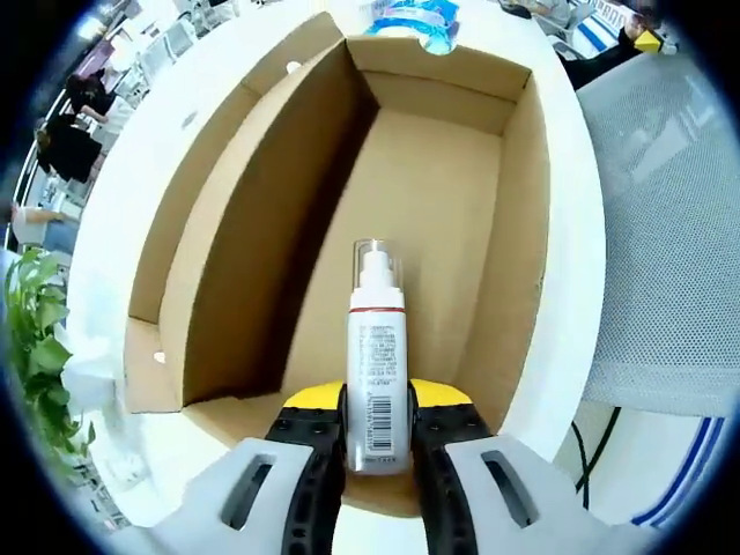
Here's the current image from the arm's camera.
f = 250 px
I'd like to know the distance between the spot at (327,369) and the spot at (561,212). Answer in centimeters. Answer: approximately 25.2 centimeters
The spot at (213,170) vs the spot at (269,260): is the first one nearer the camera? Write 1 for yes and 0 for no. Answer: 0
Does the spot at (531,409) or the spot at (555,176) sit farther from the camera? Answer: the spot at (555,176)
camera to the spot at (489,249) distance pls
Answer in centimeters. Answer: approximately 17.4 centimeters
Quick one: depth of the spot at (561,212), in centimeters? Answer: approximately 18.1 centimeters
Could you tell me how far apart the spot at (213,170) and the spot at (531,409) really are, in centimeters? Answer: approximately 39.1 centimeters
